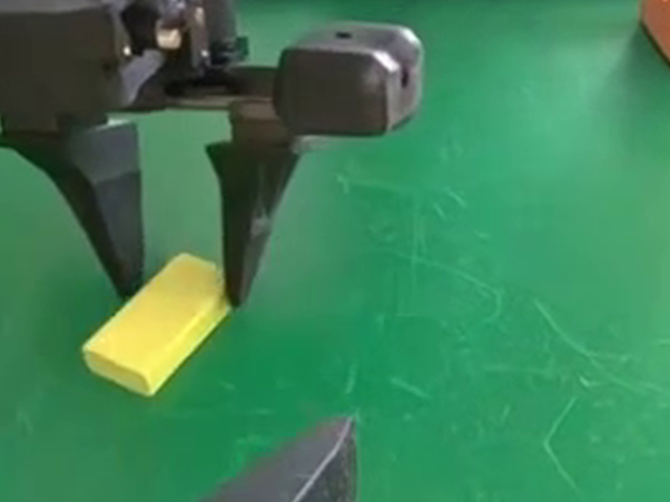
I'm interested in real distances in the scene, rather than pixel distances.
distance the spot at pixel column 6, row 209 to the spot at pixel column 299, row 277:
142 mm.
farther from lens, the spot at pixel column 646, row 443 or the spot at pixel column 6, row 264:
The spot at pixel column 6, row 264.
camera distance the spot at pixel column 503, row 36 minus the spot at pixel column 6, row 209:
117 mm.
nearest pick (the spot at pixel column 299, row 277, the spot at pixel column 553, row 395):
The spot at pixel column 553, row 395.
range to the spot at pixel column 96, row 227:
341 mm.
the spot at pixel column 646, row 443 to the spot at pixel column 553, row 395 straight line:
40 mm.
